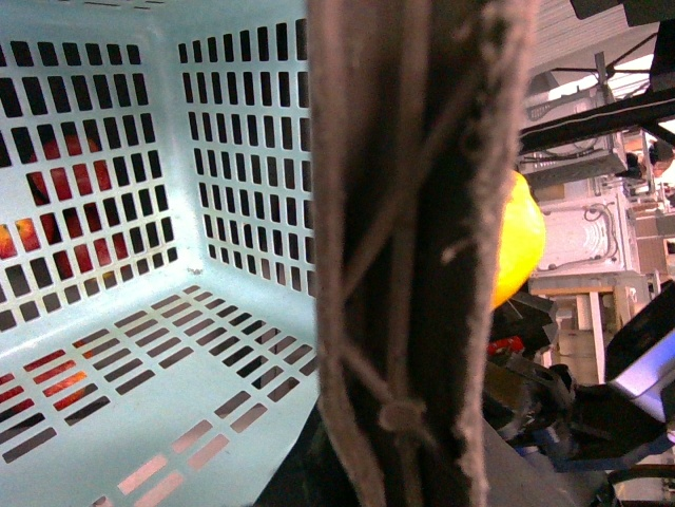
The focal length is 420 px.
Q1. How far is the spot at (71, 87) from me, looking through this camera?
A1. Depth: 9.9 inches.

Q2. How far is the spot at (174, 34) from me, looking through this camera?
A2. Depth: 10.7 inches.

Q3. How far is the spot at (39, 71) from me, looking through this camera?
A3. Depth: 9.4 inches.

Q4. How far is the spot at (22, 48) from me, looking through this camera?
A4. Depth: 9.1 inches.

Q5. How far is the spot at (77, 33) from me, looking through this camera?
A5. Depth: 9.9 inches.

Q6. How far is the spot at (285, 488) from me, looking through this camera?
A6. Depth: 2.2 inches.

